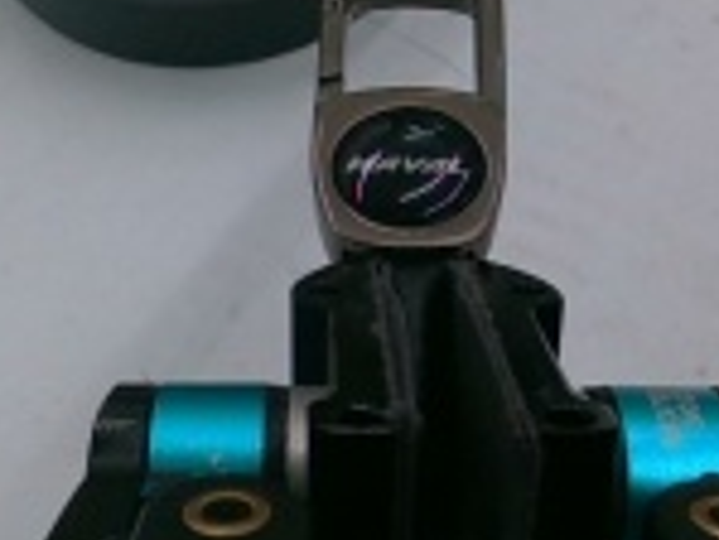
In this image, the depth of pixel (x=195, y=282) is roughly 28.4cm.
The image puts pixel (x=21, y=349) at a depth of 27.6cm.
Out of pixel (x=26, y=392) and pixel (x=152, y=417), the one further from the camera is pixel (x=26, y=392).
